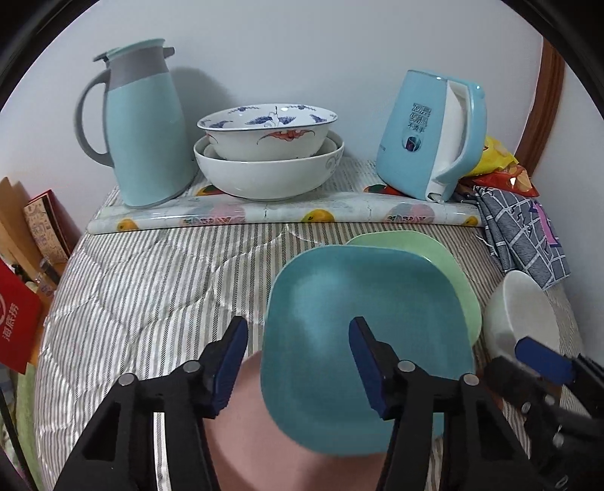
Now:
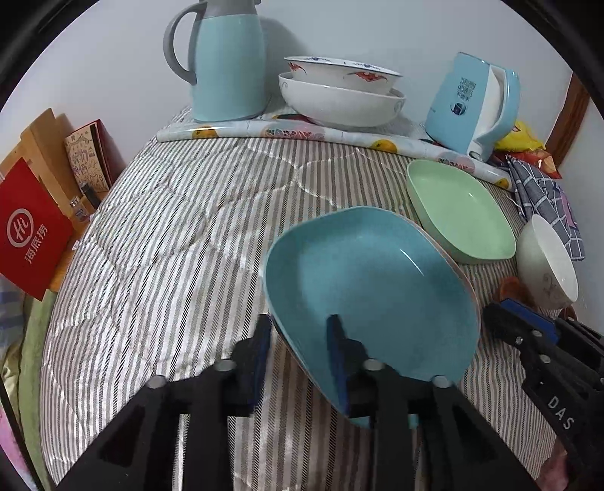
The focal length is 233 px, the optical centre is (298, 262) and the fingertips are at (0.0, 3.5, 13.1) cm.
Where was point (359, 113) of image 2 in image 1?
[281, 184]
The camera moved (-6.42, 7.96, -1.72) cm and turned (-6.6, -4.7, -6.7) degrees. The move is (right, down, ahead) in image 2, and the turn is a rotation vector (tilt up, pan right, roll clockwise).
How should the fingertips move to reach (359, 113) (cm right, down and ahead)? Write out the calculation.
Same point in image 1: (281, 184)
Lens distortion: too large to triangulate
Depth by eye ≈ 24.0 cm
Right of the camera ≈ 7.7 cm
Down from the camera ≈ -18.7 cm
Offset = (right, down, depth) - fingertips = (7.7, -18.7, 24.0) - (0.0, 3.5, 13.1) = (7.7, -22.2, 10.9) cm
Between the fingers? no
